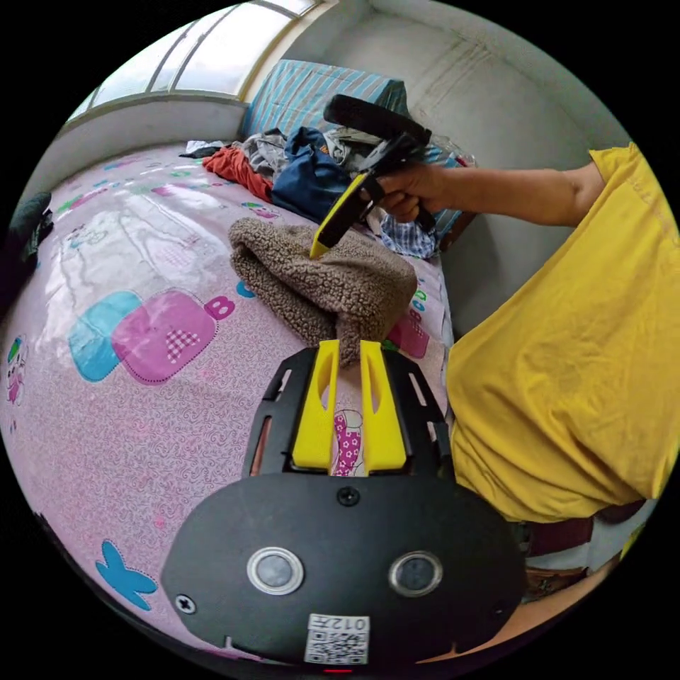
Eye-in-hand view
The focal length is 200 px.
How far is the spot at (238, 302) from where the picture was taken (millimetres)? ~283 mm
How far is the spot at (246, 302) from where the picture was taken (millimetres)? ~291 mm
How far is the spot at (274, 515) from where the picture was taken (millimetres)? ~41 mm
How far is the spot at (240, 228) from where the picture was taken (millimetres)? ~243 mm
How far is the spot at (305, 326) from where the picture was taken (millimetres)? ~275 mm
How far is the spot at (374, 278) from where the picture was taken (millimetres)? ~294 mm
